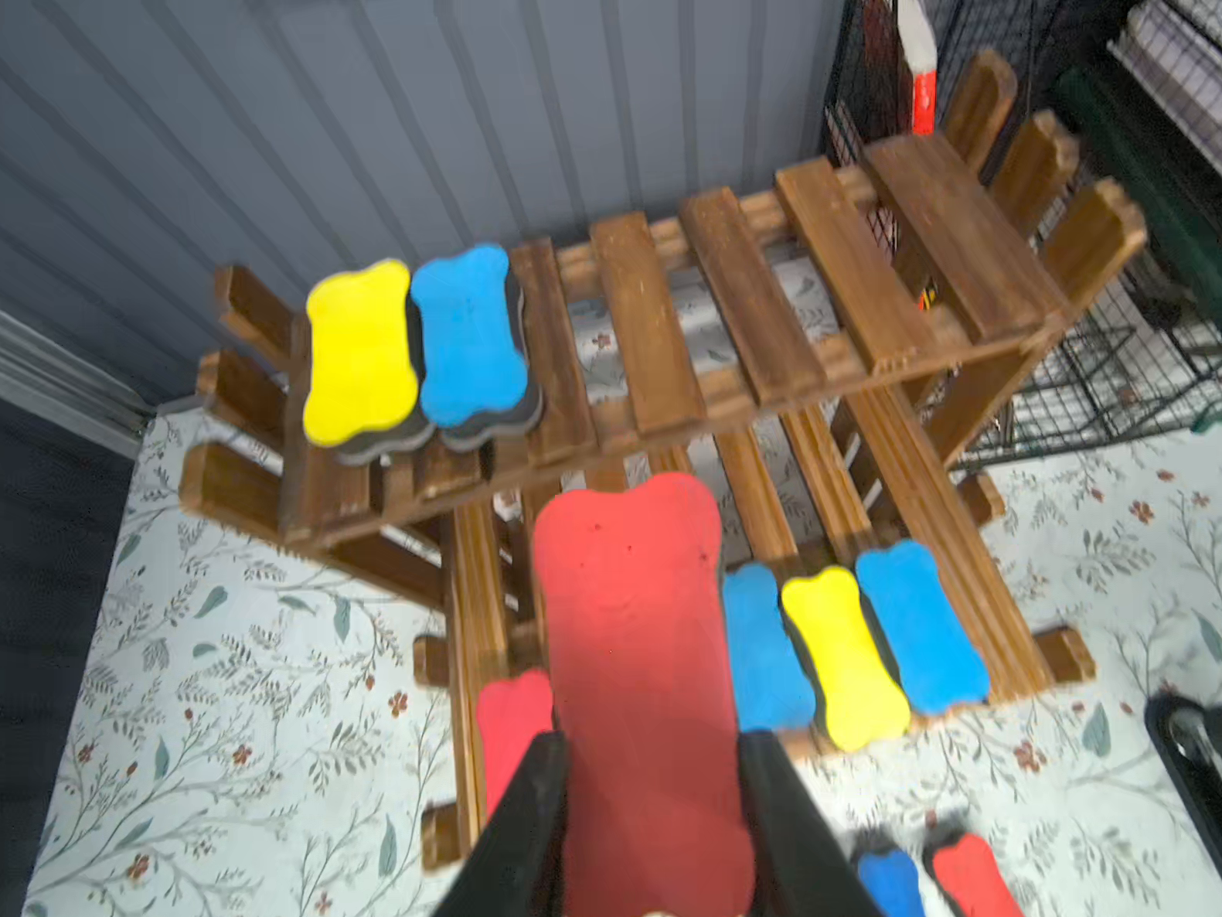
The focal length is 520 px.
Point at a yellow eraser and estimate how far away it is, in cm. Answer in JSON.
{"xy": [866, 710], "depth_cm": 22.3}
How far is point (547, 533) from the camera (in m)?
0.097
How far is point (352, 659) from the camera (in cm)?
43.2
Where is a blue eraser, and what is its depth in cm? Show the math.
Location: (944, 671)
Opposite edges: (888, 644), (954, 612)
Size in pixels = sqrt((954 - 888)**2 + (644 - 612)**2) = 73 px
Real size ~ 3.3 cm
Distance = focal length * real size / size in pixels = 520 * 3.3 / 73 = 23.5 cm
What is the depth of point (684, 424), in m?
0.182
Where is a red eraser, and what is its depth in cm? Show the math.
Location: (624, 549)
Opposite edges: (556, 711), (733, 696)
Size in pixels = sqrt((733 - 556)**2 + (711 - 696)**2) = 178 px
Real size ~ 3.0 cm
Distance = focal length * real size / size in pixels = 520 * 3.0 / 178 = 8.8 cm
